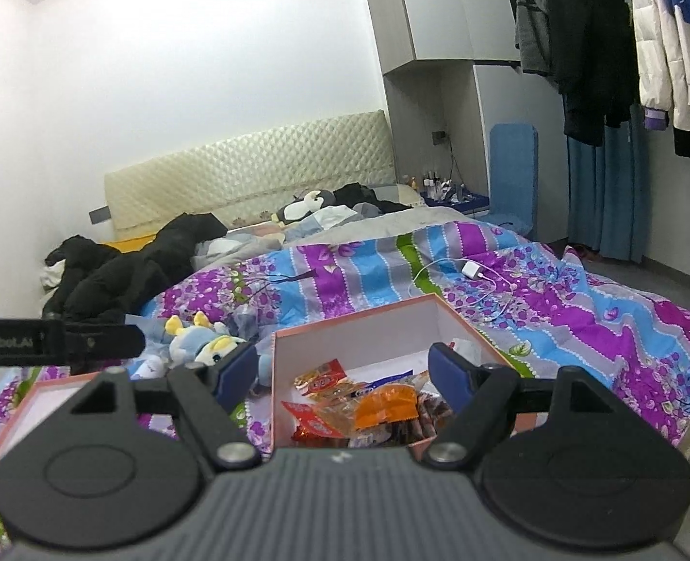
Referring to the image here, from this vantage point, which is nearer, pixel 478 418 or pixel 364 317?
pixel 478 418

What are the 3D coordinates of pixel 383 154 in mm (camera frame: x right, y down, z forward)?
(246, -799, 2181)

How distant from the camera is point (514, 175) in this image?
1724mm

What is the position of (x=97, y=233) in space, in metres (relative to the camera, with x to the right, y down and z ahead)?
(-1.675, -0.295, 2.009)

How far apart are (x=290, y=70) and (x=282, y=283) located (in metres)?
1.68

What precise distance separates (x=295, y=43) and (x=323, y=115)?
20.76 inches

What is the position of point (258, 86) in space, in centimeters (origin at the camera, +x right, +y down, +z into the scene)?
(-53.9, -119.9, 195.6)

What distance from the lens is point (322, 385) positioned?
2.137 feet

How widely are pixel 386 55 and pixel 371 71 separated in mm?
205

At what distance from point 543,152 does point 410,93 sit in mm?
961

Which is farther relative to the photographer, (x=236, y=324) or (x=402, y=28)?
(x=402, y=28)

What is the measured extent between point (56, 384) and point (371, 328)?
0.83 meters

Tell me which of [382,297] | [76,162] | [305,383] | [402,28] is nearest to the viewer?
[305,383]

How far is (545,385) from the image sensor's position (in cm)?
8.3

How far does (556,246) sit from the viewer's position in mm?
2260

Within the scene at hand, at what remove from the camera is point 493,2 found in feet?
5.04

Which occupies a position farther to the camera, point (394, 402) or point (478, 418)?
point (394, 402)

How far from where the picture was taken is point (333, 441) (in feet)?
1.61

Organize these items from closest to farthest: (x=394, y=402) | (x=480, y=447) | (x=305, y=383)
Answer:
(x=480, y=447)
(x=394, y=402)
(x=305, y=383)

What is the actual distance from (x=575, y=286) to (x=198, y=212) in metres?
2.00

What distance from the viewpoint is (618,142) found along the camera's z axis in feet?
5.28

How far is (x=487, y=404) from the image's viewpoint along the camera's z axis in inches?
2.91

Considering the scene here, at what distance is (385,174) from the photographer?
7.268 feet
